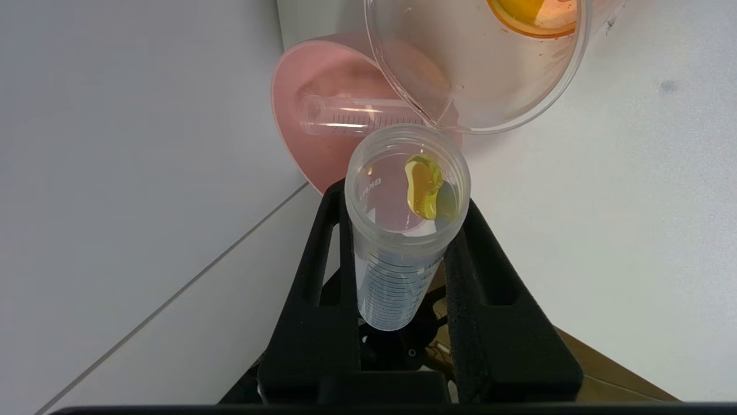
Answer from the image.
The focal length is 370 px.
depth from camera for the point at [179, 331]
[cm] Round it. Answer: 42 cm
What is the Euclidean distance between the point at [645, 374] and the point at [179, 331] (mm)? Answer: 469 mm
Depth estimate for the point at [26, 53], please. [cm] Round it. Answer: 20 cm
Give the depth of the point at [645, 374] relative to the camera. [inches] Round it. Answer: 13 in
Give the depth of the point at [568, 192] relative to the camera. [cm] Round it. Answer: 26 cm
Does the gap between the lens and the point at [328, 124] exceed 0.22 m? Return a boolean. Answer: True
